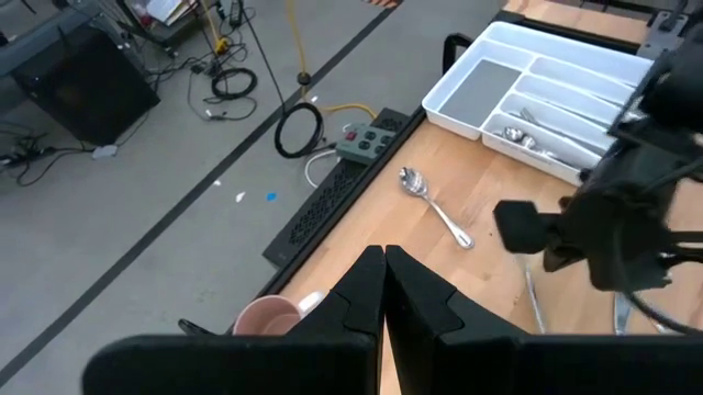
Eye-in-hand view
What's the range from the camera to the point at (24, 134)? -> Maybe 225.3 cm.
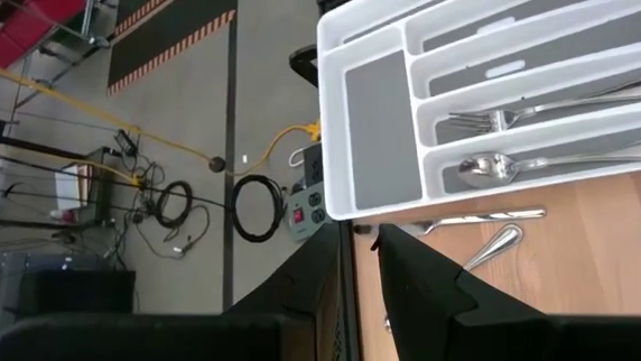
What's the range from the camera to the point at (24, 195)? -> Maybe 278.0 cm.
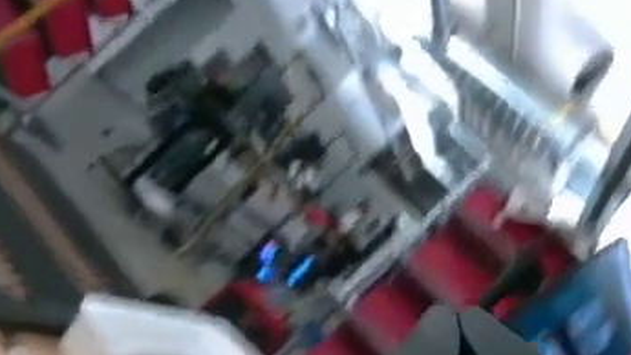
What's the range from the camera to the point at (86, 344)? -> Maybe 52.2 cm.
